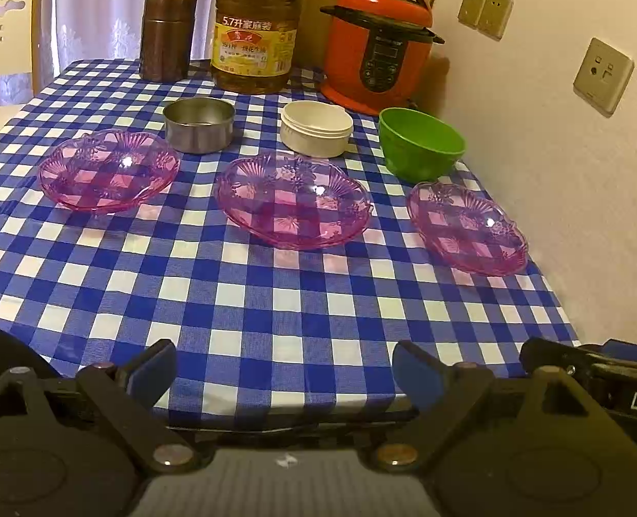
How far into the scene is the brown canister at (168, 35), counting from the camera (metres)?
Somewhere near 0.642 m.
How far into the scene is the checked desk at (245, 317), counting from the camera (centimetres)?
I'd estimate 35.0 cm.
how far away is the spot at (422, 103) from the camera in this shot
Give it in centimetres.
The depth is 86.8 cm.
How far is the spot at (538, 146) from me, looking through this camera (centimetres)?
Maybe 52.0 cm.
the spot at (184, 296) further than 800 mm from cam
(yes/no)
No
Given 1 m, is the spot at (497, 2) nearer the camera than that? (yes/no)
Yes
